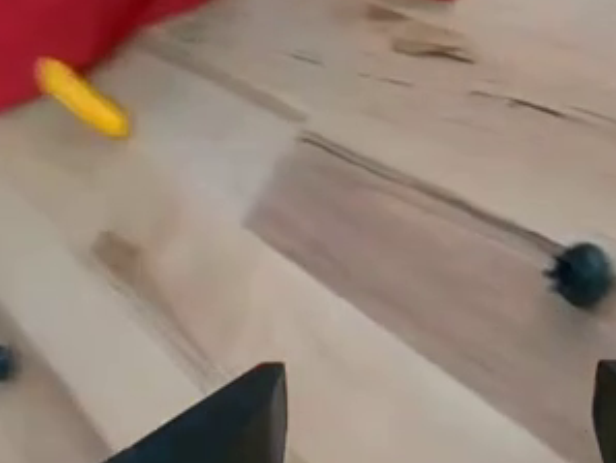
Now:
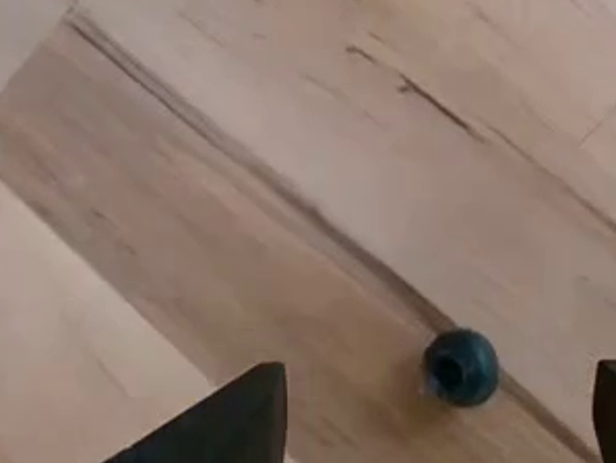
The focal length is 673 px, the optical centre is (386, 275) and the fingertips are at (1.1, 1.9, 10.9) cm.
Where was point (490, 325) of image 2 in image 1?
[605, 245]
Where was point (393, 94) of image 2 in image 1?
[504, 110]
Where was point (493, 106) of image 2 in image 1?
[580, 96]
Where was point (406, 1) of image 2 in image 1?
[507, 53]
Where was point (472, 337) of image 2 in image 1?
[585, 250]
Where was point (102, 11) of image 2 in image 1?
[318, 124]
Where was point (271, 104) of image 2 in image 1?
[424, 143]
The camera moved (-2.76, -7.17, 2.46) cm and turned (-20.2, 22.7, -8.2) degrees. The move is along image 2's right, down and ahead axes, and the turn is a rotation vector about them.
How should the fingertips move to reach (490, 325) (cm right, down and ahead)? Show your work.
In image 1: (605, 245)
Lens distortion: small
With the camera's turn undone = (605, 245) rotated by (20.2, -22.7, 8.2) degrees = (355, 13)
Shift in y = 13 - 325 = -312 px
Pixels from centre = 13 - 275 = -262 px
Depth = (focal length · move down - pixels from centre · move ahead) / shift = (673 · (-7.17) - (-262) · 2.46) / (-312) = (-4825.41 - (-644.52)) / (-312) = -4180.89 / (-312) = 13.4 cm
Right of the camera = (x - centre x) · depth / focal length = (490 - 386) · 13.4 / 673 = 2.1 cm
Down from the camera = (y - centre y) · depth / focal length = (325 - 275) · 13.4 / 673 = 1.0 cm
Offset = (right, down, depth) - fingertips = (2.1, 1.0, 13.4) - (1.1, 1.9, 10.9) = (1.0, -0.9, 2.5) cm
Between the fingers? no
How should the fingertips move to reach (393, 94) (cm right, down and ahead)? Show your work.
In image 1: (504, 110)
Lens distortion: small
With the camera's turn undone = (504, 110) rotated by (20.2, -22.7, 8.2) degrees = (275, -179)
Shift in y = -179 - 94 = -273 px
Pixels from centre = -179 - 275 = -454 px
Depth = (focal length · move down - pixels from centre · move ahead) / shift = (673 · (-7.17) - (-454) · 2.46) / (-273) = (-4825.41 - (-1116.84)) / (-273) = -3708.57 / (-273) = 13.6 cm
Right of the camera = (x - centre x) · depth / focal length = (393 - 386) · 13.6 / 673 = 0.1 cm
Down from the camera = (y - centre y) · depth / focal length = (94 - 275) · 13.6 / 673 = -3.7 cm
Offset = (right, down, depth) - fingertips = (0.1, -3.7, 13.6) - (1.1, 1.9, 10.9) = (-1.0, -5.6, 2.7) cm
Between the fingers? no
